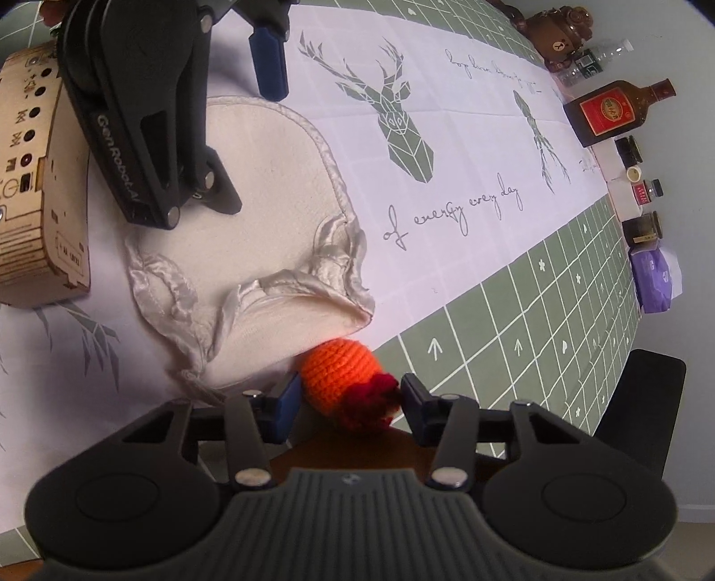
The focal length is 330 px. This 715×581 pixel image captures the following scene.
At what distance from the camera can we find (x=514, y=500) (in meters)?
0.046

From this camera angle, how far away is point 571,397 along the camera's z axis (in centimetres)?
31.6

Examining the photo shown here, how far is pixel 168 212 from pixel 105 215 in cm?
6.9

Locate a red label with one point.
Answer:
[612,111]

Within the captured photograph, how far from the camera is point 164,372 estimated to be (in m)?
0.139

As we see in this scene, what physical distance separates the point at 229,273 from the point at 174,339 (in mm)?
45

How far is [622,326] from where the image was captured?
0.443 meters

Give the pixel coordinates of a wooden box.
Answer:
(31,178)

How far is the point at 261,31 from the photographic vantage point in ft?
0.391

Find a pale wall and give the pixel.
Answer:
(688, 188)

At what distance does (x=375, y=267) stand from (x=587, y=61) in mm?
735

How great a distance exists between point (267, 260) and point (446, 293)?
0.126 m

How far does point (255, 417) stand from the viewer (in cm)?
9.5

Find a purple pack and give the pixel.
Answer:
(654, 279)

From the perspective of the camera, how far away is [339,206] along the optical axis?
195mm

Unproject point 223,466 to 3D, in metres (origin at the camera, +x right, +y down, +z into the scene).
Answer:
(-0.061, 0.080, 0.139)

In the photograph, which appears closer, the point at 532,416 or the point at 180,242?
the point at 532,416

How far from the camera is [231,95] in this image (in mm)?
167

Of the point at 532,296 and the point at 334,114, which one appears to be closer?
the point at 334,114

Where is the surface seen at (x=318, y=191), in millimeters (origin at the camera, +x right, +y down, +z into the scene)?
(-19, -64, 189)

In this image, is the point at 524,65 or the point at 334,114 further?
the point at 524,65
